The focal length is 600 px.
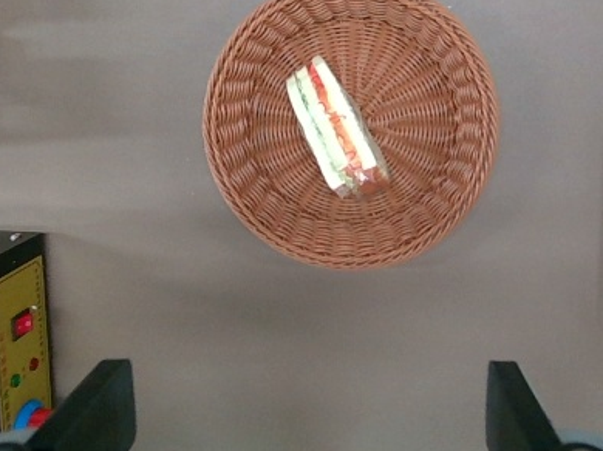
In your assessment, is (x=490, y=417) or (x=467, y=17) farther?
(x=467, y=17)

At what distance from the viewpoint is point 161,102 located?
0.66 metres

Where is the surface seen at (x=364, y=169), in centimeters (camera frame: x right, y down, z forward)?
(5.5, -5.0, 52.2)

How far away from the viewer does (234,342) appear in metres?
0.72

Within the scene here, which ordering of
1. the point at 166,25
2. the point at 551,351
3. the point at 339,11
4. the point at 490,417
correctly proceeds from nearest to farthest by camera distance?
the point at 490,417
the point at 339,11
the point at 166,25
the point at 551,351

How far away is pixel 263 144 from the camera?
25.37 inches

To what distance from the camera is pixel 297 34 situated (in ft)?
2.00

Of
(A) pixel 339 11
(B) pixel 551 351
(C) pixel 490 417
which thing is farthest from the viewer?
(B) pixel 551 351

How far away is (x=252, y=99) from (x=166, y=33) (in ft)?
0.39

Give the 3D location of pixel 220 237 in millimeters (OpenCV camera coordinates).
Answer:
(-90, 12, 691)

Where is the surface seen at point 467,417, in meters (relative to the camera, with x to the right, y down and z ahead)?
(0.198, 0.228, 0.714)

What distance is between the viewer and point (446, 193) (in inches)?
24.04

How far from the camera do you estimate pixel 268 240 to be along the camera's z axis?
62.6cm

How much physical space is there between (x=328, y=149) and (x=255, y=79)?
0.14 metres

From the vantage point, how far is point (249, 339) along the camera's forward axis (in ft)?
2.36

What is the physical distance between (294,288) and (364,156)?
225 mm

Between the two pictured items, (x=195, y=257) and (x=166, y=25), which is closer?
(x=166, y=25)

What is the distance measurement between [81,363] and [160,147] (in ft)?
0.92

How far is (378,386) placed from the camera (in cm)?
71.7

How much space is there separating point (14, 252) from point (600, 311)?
64.0 centimetres

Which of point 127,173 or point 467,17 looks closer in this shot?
point 467,17

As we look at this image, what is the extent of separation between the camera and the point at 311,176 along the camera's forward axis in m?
0.65

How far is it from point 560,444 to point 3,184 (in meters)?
0.71
